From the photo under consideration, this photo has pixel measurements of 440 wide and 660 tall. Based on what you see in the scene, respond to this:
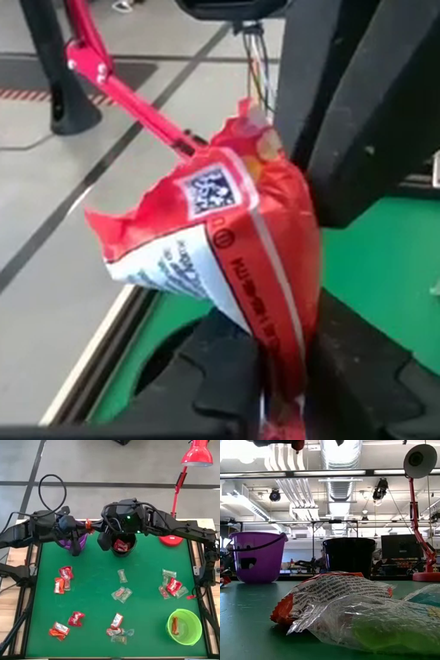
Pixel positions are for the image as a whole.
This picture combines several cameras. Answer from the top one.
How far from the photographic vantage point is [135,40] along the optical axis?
3.659 m

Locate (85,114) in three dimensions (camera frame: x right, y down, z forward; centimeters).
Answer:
(-66.9, -52.4, 278.4)

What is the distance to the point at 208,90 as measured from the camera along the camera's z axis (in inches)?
116.41

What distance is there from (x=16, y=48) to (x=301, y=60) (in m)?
4.079

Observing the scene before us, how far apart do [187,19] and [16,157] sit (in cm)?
176.3

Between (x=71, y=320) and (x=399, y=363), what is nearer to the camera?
(x=399, y=363)

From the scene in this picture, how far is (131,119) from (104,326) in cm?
231.8

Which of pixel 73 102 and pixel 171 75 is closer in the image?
pixel 73 102

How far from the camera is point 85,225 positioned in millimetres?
2173

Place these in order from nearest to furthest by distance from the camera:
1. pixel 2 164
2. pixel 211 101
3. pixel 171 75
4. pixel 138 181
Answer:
pixel 138 181
pixel 2 164
pixel 211 101
pixel 171 75

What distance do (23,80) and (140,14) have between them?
1113mm

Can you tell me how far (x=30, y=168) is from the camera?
2569mm

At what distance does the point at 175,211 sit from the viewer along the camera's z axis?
0.271 feet

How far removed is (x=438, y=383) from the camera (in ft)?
0.221

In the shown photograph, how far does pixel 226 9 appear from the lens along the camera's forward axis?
17.8cm

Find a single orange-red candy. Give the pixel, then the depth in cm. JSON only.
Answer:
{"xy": [226, 249], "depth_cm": 7.8}

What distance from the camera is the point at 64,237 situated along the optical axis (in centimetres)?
213.6

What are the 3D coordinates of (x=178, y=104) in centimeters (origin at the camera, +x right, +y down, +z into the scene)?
(-21.3, -59.7, 288.3)
